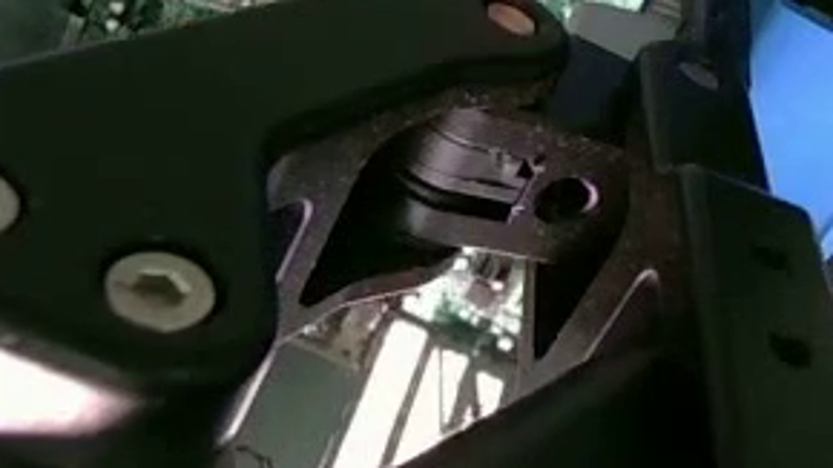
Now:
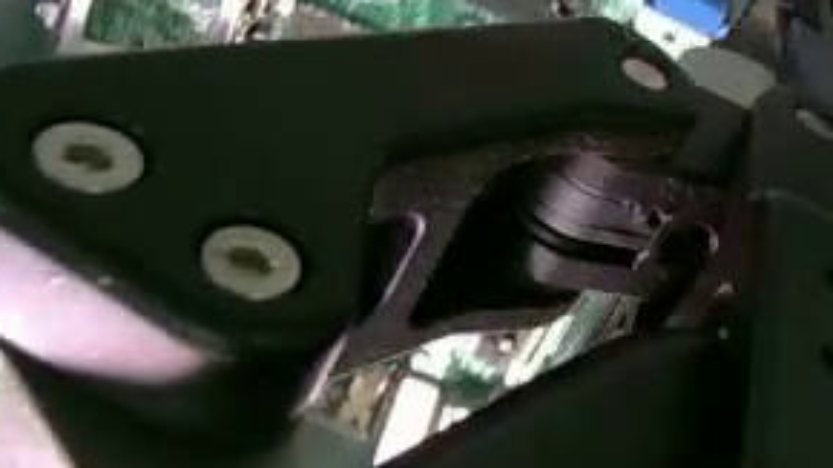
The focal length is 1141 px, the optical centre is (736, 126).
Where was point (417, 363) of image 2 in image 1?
[408, 304]
